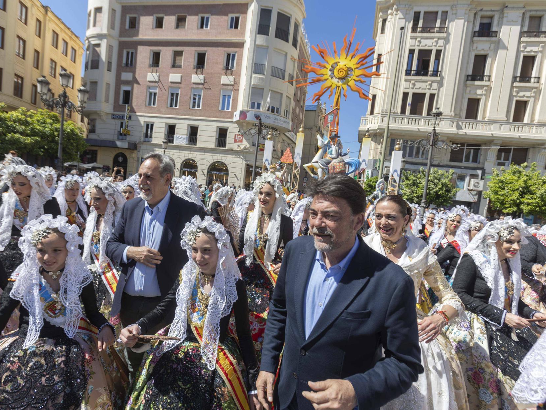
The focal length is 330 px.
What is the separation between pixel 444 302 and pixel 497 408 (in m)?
1.20

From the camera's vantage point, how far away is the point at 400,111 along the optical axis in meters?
27.1

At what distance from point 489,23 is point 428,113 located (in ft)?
27.2

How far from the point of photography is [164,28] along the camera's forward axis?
27.8 metres

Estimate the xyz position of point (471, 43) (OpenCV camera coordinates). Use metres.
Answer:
(15.06, -12.38, 26.30)

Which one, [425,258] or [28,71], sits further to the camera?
[28,71]

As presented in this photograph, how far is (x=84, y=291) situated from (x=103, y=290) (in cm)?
168

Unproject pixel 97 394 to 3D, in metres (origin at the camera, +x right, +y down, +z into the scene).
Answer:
(-1.26, 1.36, 2.32)

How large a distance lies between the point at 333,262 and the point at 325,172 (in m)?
10.3

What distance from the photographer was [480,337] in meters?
3.36

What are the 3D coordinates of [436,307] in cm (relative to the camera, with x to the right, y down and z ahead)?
(135, 85, 288)

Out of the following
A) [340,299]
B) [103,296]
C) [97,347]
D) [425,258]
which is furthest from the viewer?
[103,296]

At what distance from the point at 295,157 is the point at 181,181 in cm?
815

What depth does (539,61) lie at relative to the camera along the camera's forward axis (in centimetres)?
2608

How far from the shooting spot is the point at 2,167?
20.2 ft

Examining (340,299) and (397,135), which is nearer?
(340,299)

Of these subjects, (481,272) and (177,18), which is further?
(177,18)

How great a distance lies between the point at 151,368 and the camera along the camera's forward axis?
2.35 meters

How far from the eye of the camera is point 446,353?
9.58ft

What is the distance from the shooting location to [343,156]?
12.0 meters

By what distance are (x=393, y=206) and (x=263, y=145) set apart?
23.8 m

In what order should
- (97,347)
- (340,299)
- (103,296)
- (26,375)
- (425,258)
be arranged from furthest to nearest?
(103,296)
(425,258)
(97,347)
(26,375)
(340,299)

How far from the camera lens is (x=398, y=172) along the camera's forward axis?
14230 millimetres
